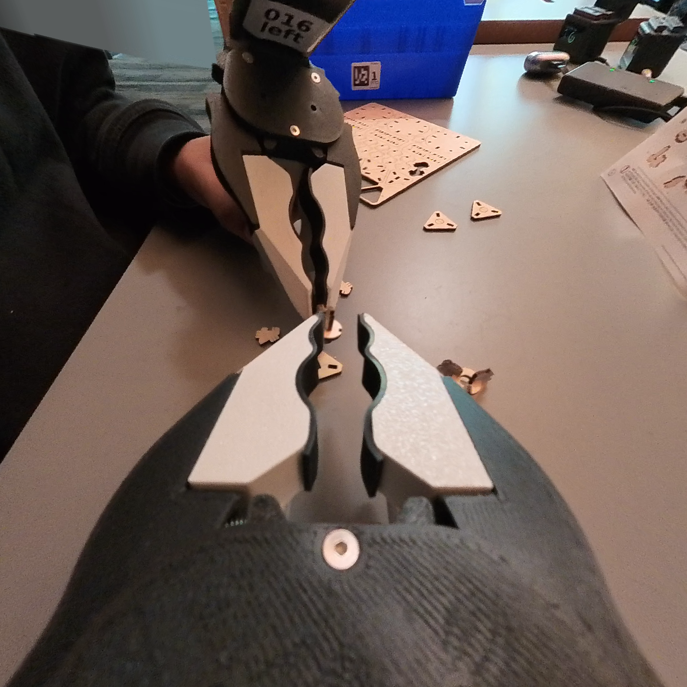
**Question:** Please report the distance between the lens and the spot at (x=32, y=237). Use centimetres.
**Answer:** 22.2

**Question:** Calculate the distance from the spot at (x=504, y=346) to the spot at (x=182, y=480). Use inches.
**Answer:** 8.0

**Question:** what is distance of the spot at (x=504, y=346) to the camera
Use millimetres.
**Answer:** 203

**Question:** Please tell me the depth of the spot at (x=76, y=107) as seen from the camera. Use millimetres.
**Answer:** 270

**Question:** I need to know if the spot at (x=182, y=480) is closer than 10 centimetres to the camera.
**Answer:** yes

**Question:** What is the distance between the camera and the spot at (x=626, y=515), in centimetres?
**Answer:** 14.7

